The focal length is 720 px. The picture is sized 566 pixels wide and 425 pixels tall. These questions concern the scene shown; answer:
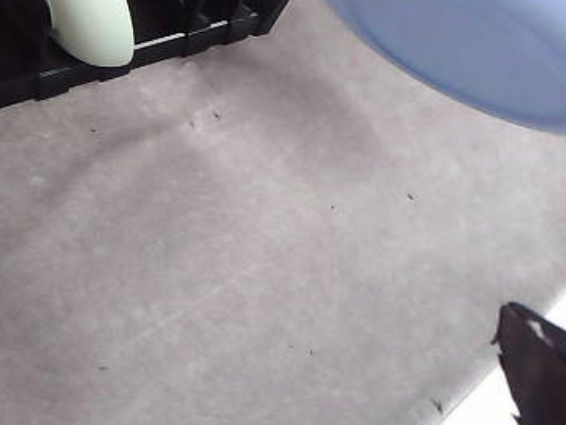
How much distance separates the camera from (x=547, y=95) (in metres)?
0.399

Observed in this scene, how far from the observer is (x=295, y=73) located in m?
0.583

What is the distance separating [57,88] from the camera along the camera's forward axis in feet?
1.521

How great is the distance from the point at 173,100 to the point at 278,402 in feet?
0.721

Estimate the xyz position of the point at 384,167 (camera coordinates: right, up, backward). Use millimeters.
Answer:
(80, 36, -576)

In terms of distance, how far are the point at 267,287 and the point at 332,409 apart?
82mm

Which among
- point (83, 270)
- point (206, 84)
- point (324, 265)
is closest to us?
point (83, 270)

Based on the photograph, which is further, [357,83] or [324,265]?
[357,83]

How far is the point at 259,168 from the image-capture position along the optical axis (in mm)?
515

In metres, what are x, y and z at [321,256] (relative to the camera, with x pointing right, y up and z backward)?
(0.026, -0.030, -0.500)

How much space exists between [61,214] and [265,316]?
5.56 inches

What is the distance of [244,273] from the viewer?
1.525 feet

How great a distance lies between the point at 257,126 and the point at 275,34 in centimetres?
10.7

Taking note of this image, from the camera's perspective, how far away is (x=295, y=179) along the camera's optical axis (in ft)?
1.724

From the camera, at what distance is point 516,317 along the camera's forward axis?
4.74 inches

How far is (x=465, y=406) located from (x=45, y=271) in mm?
286

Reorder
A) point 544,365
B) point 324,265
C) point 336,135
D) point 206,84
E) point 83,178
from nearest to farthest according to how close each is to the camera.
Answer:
point 544,365
point 83,178
point 324,265
point 206,84
point 336,135

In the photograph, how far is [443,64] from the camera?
1.490 feet

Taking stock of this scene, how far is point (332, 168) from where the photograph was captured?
1.799 ft

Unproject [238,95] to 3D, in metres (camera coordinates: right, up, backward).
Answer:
(-0.034, 0.089, -0.542)

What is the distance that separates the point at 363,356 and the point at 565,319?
0.194 meters

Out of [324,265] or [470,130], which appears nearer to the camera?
[324,265]

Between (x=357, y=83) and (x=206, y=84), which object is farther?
(x=357, y=83)
